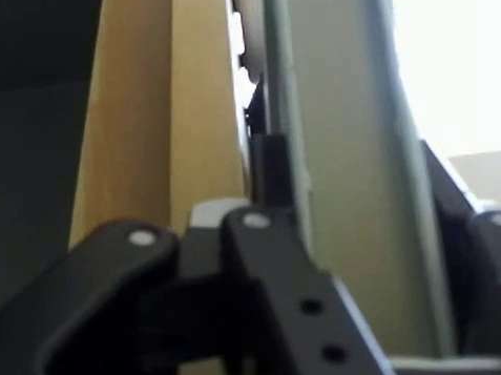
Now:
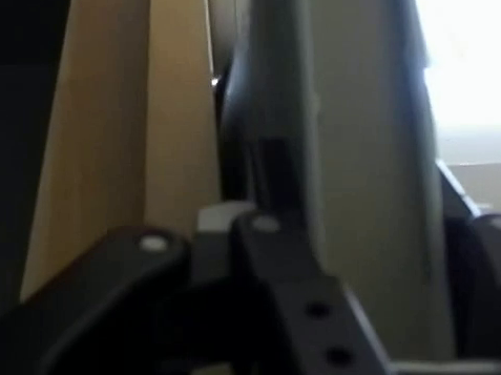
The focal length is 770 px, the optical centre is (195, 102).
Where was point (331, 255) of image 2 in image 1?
moved
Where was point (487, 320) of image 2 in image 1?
on the gripper
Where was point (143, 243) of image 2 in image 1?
on the gripper
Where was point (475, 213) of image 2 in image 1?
on the gripper
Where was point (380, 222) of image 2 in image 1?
moved
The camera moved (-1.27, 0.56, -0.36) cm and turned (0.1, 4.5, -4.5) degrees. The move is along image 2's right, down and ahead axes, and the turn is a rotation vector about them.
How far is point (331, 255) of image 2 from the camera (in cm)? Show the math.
In image 1: it moved, so can't triangulate
Depth by eye ≈ 13.8 cm
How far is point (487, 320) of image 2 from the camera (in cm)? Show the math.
In image 1: it moves with the camera, so can't triangulate
Depth by eye ≈ 10.9 cm
